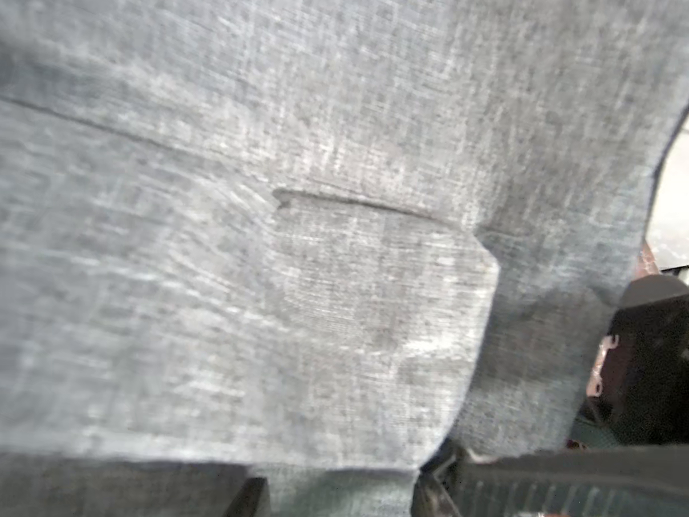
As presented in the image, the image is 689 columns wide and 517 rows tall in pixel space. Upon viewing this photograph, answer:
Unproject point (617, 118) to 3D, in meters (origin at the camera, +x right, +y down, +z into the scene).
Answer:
(0.060, -0.028, 0.086)

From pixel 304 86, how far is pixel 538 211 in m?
0.061

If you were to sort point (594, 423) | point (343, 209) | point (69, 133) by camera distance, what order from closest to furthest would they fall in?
point (69, 133)
point (343, 209)
point (594, 423)

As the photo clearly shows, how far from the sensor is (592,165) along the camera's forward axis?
89 mm

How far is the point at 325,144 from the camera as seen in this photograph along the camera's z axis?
0.081 meters

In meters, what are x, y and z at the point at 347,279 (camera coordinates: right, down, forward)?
(0.001, 0.005, 0.087)

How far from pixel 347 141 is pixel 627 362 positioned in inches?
4.80

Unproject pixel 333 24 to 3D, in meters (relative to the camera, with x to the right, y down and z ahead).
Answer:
(-0.002, -0.041, 0.075)

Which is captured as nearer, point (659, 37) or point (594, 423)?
point (659, 37)

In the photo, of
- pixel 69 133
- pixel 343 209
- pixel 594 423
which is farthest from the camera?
pixel 594 423

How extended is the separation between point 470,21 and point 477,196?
0.034m

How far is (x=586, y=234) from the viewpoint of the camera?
0.313 feet

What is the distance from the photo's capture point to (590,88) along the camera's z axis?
8.4cm

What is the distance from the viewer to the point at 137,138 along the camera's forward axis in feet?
0.232

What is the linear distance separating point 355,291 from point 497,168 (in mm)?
43

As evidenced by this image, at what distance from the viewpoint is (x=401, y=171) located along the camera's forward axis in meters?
0.087

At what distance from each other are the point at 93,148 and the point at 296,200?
0.124 feet

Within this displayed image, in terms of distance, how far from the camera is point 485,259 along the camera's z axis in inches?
3.63

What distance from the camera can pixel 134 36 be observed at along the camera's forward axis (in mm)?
65

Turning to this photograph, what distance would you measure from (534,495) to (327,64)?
9.4 centimetres

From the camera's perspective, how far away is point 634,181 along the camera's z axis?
9.0 cm

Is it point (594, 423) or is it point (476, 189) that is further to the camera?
point (594, 423)

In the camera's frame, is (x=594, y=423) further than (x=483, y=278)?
Yes
